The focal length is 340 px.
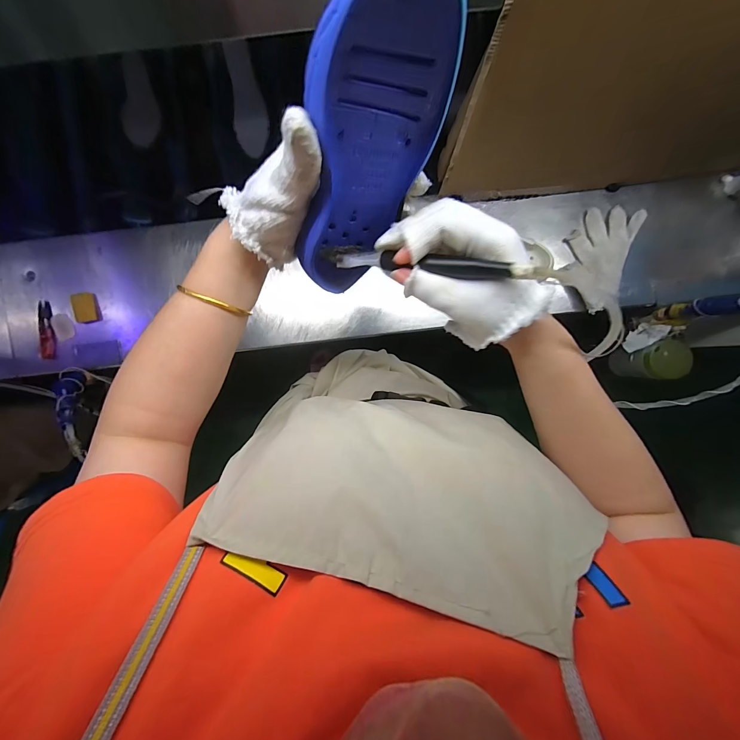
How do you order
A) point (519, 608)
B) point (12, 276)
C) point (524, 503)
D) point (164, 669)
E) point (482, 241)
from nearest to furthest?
1. point (164, 669)
2. point (519, 608)
3. point (524, 503)
4. point (482, 241)
5. point (12, 276)

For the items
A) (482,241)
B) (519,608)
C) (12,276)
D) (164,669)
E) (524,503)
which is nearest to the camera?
(164,669)

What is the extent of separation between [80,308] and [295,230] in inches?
22.77

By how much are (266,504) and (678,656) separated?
0.734 ft

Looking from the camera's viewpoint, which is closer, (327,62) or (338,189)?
(327,62)

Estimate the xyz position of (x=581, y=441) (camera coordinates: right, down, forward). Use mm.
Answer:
(169, 57, 273)

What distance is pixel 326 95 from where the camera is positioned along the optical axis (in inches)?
7.04

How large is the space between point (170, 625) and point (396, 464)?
139 millimetres

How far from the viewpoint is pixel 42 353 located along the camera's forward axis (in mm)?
616

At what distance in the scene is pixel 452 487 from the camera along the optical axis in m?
0.21

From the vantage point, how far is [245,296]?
293 mm

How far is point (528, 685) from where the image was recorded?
14.6cm

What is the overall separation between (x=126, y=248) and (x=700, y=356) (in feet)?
4.61

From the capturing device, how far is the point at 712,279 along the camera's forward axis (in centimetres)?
65.1

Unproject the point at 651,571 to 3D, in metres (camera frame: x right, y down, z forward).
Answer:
(0.175, 0.126, 0.213)

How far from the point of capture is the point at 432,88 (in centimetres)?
20.5

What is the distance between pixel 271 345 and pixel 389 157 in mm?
445

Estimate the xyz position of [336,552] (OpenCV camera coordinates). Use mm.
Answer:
(-18, 94, 177)

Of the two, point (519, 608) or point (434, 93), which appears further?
point (434, 93)

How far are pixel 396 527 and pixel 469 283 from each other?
6.51 inches

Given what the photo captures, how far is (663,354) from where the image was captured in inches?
25.95

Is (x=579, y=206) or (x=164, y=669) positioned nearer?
(x=164, y=669)

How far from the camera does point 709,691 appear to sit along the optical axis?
15.5 cm
